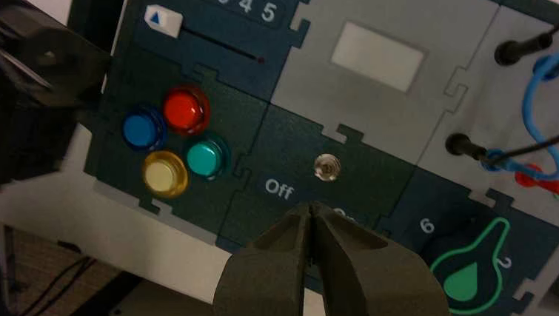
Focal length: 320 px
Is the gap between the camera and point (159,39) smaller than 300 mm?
yes
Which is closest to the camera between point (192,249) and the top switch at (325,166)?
The top switch at (325,166), it seems.
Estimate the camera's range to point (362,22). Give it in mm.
I'd estimate 187 mm.
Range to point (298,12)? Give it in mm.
Around 192 mm.
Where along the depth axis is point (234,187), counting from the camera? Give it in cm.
About 22.2 cm from the camera.
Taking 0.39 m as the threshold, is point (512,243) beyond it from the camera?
no
